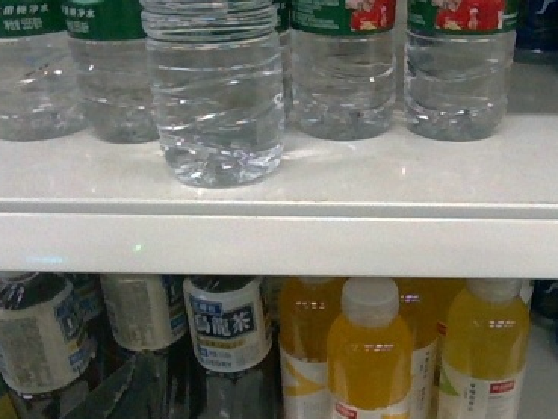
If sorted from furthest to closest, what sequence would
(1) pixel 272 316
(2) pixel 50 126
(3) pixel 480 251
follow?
(1) pixel 272 316, (2) pixel 50 126, (3) pixel 480 251

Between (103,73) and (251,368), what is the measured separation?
0.809 ft

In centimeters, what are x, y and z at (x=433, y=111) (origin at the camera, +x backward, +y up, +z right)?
(-35.2, 5.8, 9.2)

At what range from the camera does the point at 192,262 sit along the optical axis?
29.8 centimetres

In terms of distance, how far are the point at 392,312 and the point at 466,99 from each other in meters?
0.154

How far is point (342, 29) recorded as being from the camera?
32.8cm

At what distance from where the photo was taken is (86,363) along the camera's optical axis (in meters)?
0.491

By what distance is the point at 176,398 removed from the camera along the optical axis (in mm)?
534

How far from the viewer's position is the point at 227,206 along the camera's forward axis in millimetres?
298

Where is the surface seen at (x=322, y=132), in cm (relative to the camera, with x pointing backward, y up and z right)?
(-36.6, 4.6, 2.7)

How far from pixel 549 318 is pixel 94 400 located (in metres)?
0.638

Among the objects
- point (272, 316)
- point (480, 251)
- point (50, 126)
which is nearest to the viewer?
point (480, 251)

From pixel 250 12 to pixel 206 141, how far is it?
6.4 centimetres

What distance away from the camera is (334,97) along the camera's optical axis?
1.155 feet

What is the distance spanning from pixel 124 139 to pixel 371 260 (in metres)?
0.174

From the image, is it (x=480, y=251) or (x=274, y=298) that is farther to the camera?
(x=274, y=298)

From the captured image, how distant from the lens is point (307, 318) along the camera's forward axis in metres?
0.466

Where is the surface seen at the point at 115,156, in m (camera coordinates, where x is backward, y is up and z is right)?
(-0.359, 0.030, -0.092)

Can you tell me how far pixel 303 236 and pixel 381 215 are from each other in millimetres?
39

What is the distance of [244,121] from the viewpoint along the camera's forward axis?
0.297 meters

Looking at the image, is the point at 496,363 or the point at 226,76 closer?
the point at 226,76

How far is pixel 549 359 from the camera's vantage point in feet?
1.962

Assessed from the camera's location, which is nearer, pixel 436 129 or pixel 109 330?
pixel 436 129
